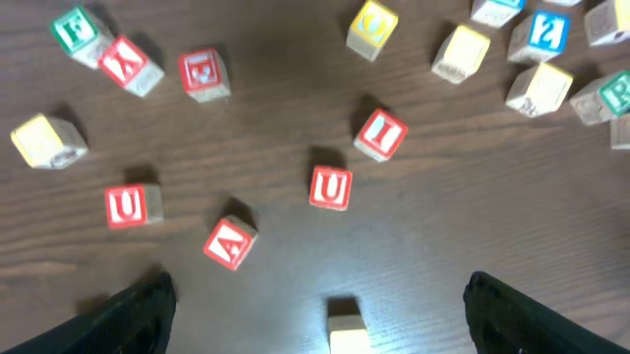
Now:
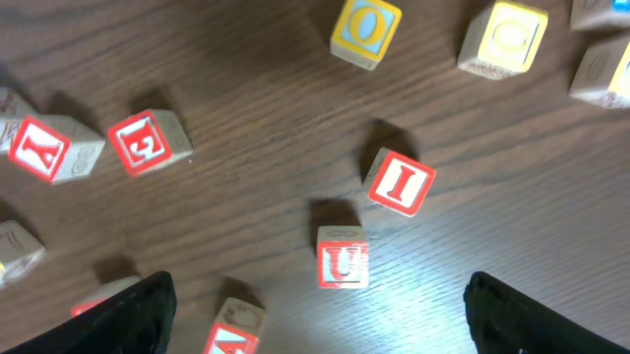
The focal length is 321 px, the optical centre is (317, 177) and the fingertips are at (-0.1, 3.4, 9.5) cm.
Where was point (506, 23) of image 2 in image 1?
[463, 39]
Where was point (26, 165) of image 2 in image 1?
[108, 72]
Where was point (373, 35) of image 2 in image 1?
[377, 30]
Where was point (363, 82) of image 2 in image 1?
[365, 68]
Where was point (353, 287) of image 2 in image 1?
[337, 209]
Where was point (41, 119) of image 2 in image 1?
[130, 41]
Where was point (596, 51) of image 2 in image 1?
[521, 75]
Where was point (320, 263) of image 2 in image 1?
[314, 184]
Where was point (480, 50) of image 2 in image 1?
[445, 54]
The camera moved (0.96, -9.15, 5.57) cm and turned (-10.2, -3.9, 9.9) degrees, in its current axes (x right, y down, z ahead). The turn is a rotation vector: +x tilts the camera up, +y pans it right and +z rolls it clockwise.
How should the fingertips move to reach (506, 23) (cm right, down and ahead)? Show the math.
Same point in image 1: (463, 39)
Lens distortion: small
Without the rotation = (463, 39) rotated by (10.2, 3.9, -9.9) degrees = (473, -71)
Parallax in y = -71 - 23 = -94 px
Pixels from centre = -71 - 177 = -248 px
Depth = (focal length × move down - pixels from centre × move ahead) / parallax = (321 × (-9.15) - (-248) × 5.57) / (-94) = (-2937.15 - (-1381.36)) / (-94) = -1555.79 / (-94) = 16.6 cm
Right of the camera ≈ 9.9 cm
Down from the camera ≈ -8.1 cm
Offset = (right, down, depth) - fingertips = (9.9, -8.1, 16.6) - (-0.1, 3.4, 9.5) = (10.0, -11.5, 7.1) cm
Between the fingers? no
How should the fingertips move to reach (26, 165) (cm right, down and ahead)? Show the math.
Same point in image 1: (108, 72)
Lens distortion: small
Without the rotation = (108, 72) rotated by (10.2, 3.9, -9.9) degrees = (105, 49)
Parallax in y = 49 - 165 = -116 px
Pixels from centre = 49 - 177 = -128 px
Depth = (focal length × move down - pixels from centre × move ahead) / parallax = (321 × (-9.15) - (-128) × 5.57) / (-116) = (-2937.15 - (-712.96)) / (-116) = -2224.19 / (-116) = 19.2 cm
Right of the camera ≈ -17.7 cm
Down from the camera ≈ -0.7 cm
Offset = (right, down, depth) - fingertips = (-17.7, -0.7, 19.2) - (-0.1, 3.4, 9.5) = (-17.6, -4.1, 9.7) cm
Between the fingers? no
